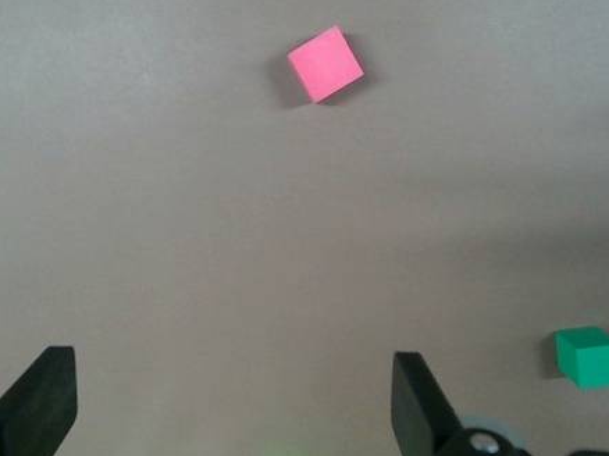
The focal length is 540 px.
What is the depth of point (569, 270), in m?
0.644
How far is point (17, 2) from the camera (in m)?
0.628
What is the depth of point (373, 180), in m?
0.640
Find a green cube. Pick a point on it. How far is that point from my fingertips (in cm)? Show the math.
Where the fingertips would meet: pixel (234, 382), depth ≈ 16.4 cm
Green cube: pixel (590, 356), depth ≈ 60.6 cm
Forward = object depth − fingertip depth = 60.6 − 16.4 = 44.2 cm
Right of the fingertips ≈ 37.5 cm
Down from the fingertips ≈ 14.0 cm
Straight-line distance = √(forward² + right² + down²) = √(44.2² + 37.5² + 14.0²) = 59.6 cm
